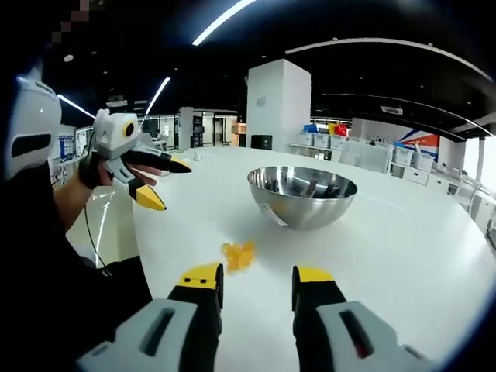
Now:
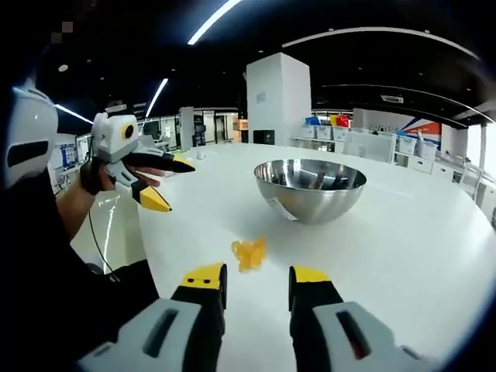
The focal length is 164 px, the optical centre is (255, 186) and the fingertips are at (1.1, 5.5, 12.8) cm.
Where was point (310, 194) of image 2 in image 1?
[300, 201]
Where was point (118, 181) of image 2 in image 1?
[115, 178]
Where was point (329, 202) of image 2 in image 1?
[319, 210]
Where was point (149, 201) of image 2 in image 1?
[144, 199]
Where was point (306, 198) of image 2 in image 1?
[296, 205]
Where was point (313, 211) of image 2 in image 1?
[302, 217]
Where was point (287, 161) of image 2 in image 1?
[280, 168]
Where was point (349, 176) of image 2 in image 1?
[341, 185]
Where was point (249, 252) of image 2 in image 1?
[238, 255]
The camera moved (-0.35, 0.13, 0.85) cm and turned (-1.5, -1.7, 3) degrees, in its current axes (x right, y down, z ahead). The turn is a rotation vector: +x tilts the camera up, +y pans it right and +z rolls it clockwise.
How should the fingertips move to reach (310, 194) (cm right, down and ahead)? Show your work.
Match in image 1: (300, 201)
Lens distortion: small
With the camera's turn undone = (300, 201) rotated by (1.5, 1.7, -3) degrees = (306, 194)
Shift in x = 306 - 310 = -4 px, too small to triangulate
Estimated depth: about 19.3 cm
Right of the camera: about 6.7 cm
Down from the camera: about 1.0 cm
Offset = (right, down, depth) - fingertips = (6.7, 1.0, 19.3) - (1.1, 5.5, 12.8) = (5.6, -4.5, 6.5) cm
Between the fingers? no
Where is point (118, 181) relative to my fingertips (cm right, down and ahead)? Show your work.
Match in image 1: (115, 178)
Lens distortion: too large to triangulate
Estimated depth: about 17.7 cm
Right of the camera: about -20.3 cm
Down from the camera: about -0.7 cm
Offset = (right, down, depth) - fingertips = (-20.3, -0.7, 17.7) - (1.1, 5.5, 12.8) = (-21.4, -6.2, 4.9) cm
Between the fingers? no
